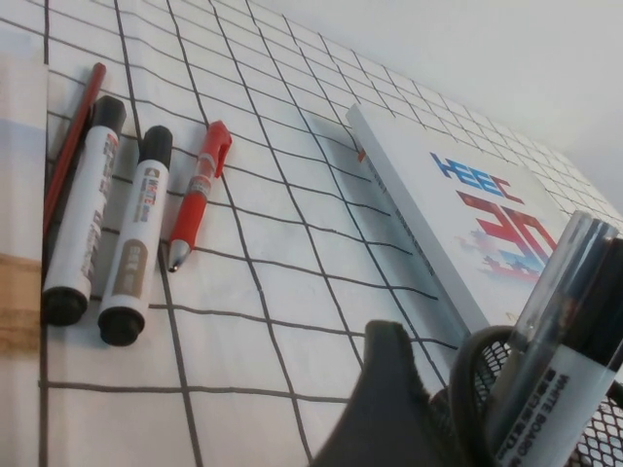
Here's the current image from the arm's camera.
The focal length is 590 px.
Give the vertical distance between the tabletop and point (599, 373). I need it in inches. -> Approx. 4.3 inches.
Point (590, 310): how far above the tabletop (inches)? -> Approx. 4.6 inches.
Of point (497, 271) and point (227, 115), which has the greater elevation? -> Point (497, 271).
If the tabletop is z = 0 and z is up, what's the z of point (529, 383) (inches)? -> Approx. 3.7 inches.
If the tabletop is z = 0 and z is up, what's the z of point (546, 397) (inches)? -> Approx. 3.8 inches.
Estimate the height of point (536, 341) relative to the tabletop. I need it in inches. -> Approx. 4.0 inches.
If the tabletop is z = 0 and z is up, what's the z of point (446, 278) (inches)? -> Approx. 0.8 inches.
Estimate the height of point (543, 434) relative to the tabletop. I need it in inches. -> Approx. 3.6 inches.
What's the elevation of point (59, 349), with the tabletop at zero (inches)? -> Approx. 0.0 inches.
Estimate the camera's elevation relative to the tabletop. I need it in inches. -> Approx. 6.6 inches.
